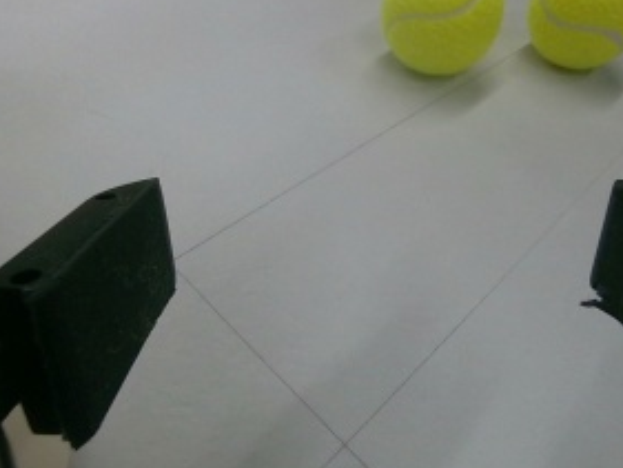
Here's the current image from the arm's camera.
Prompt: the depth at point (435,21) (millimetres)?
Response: ~236 mm

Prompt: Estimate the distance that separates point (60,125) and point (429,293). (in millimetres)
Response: ~181 mm

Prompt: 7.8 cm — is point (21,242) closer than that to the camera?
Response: No

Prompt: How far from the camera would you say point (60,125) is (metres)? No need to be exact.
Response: ~0.23 m

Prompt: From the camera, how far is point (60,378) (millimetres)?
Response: ~68 mm

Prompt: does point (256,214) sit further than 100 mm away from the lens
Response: Yes

